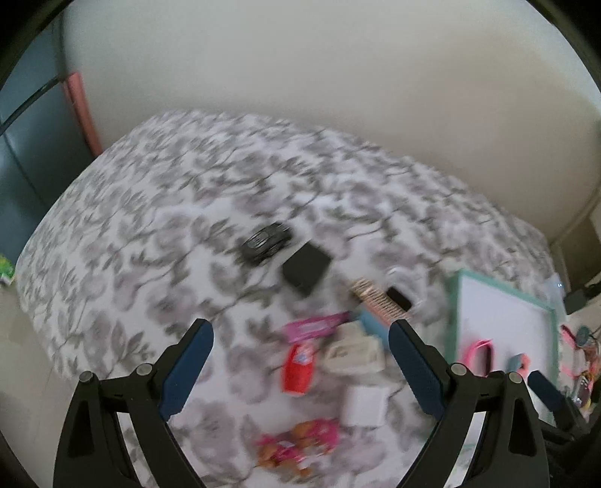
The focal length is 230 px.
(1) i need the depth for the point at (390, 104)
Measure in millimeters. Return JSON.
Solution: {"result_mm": 393}
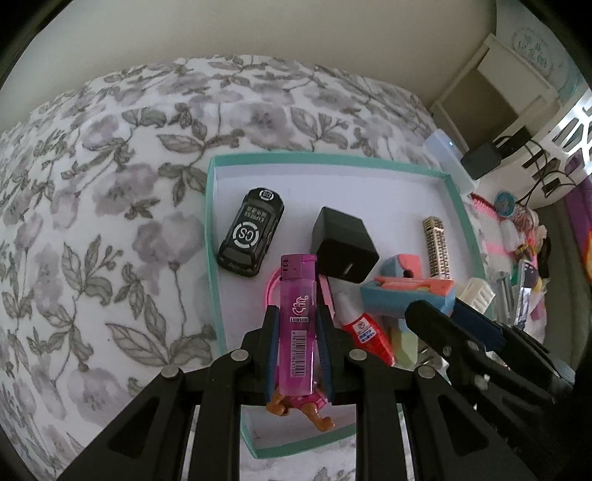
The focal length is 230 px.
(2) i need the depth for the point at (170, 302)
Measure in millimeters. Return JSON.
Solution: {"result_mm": 153}
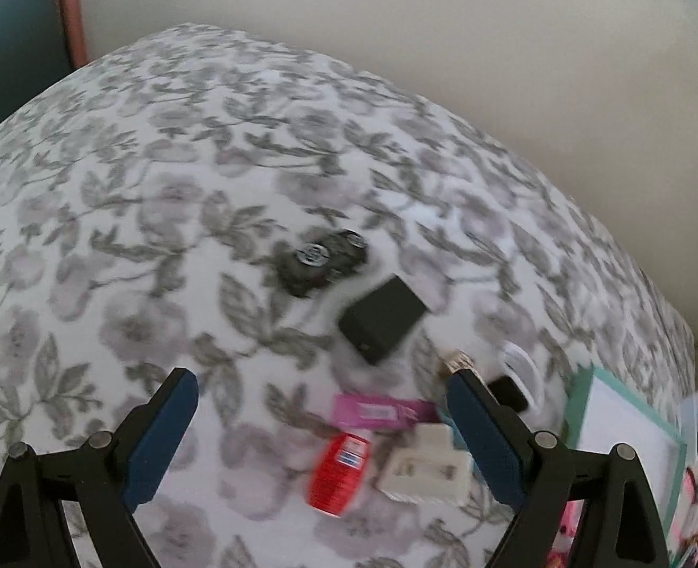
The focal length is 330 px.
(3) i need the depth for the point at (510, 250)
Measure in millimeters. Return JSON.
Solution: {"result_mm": 306}
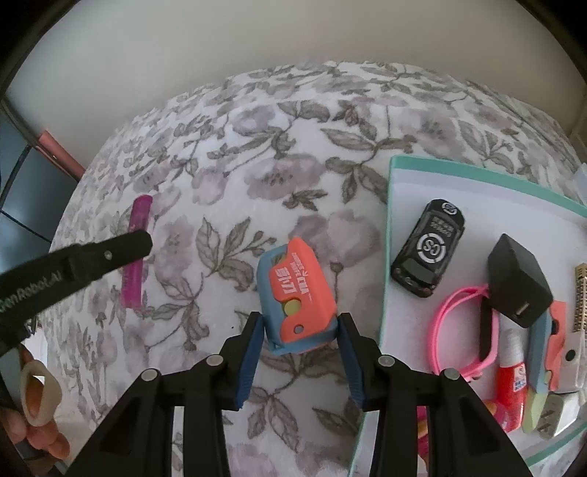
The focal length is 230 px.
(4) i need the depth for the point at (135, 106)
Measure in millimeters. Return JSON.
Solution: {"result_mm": 449}
